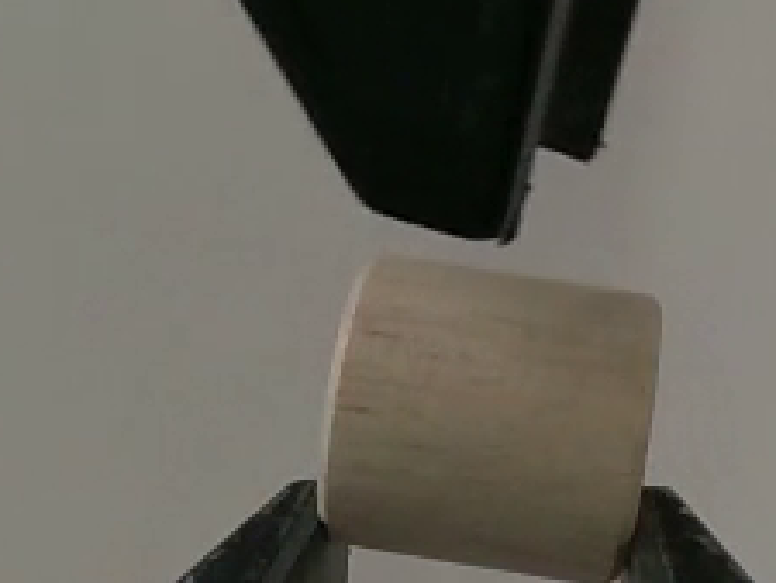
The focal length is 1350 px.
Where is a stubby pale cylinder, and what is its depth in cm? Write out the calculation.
Pixel: (494, 398)
Endpoints: (332, 395), (646, 443)
Size in pixels = √((646 − 332)² + (443 − 395)²) = 318 px
True size ≈ 2.9 cm
Depth = focal length × true size ÷ size in pixels = 1350 × 2.9 ÷ 318 = 12.3 cm
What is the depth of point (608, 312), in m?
0.126
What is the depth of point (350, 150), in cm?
10.9
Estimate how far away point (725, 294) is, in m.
0.614
